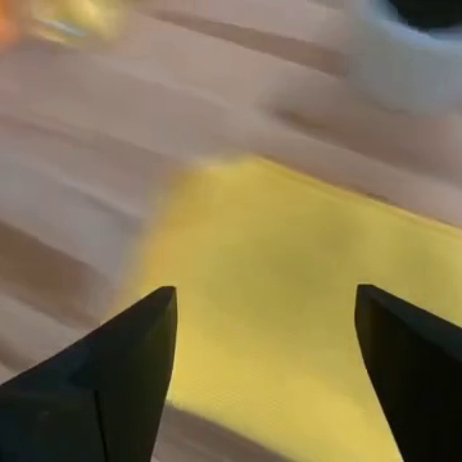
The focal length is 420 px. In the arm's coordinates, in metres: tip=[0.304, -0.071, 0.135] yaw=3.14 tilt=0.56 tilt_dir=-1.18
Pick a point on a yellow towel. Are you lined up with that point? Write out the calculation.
Yellow towel: at (267, 243)
Where the gripper would land: (306, 299)
Gap right in the picture: about -0.023 m
Gap up in the picture: about 0.035 m
Picture right, in the arm's axes = (cos(yaw), sin(yaw)) = (cos(3.14), sin(3.14)) = (-1.000, 0.002)
Picture up, in the arm's axes = (-sin(yaw), cos(yaw)) = (-0.002, -1.000)
Move = gap right * picture right + gap up * picture up = -0.023 * (-1.000, 0.002) + 0.035 * (-0.002, -1.000) = (0.023, -0.035) m
Goal = tip + move = (0.304, -0.071) + (0.023, -0.035) = (0.327, -0.106) m
Length of the move = sqrt(0.023^2 + (-0.035)^2) = 0.042 m
Lined up (within 0.02 m)? 0.042 >= 0.02, so no
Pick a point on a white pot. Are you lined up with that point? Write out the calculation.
White pot: at (421, 71)
Where the gripper would land: (306, 299)
Gap right in the picture: about 0.064 m
Gap up in the picture: about 0.115 m
Picture right, in the arm's axes = (cos(yaw), sin(yaw)) = (cos(3.14), sin(3.14)) = (-1.000, 0.002)
Picture up, in the arm's axes = (-sin(yaw), cos(yaw)) = (-0.002, -1.000)
Move = gap right * picture right + gap up * picture up = 0.064 * (-1.000, 0.002) + 0.115 * (-0.002, -1.000) = (-0.064, -0.115) m
Goal = tip + move = (0.304, -0.071) + (-0.064, -0.115) = (0.240, -0.186) m
Length of the move = sqrt((-0.064)^2 + (-0.115)^2) = 0.132 m
Lined up (within 0.02 m)? 0.132 >= 0.02, so no
